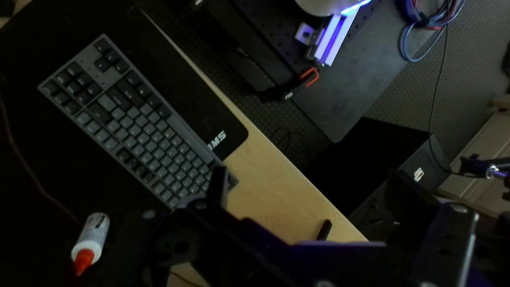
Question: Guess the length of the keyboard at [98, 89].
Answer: 12.0in

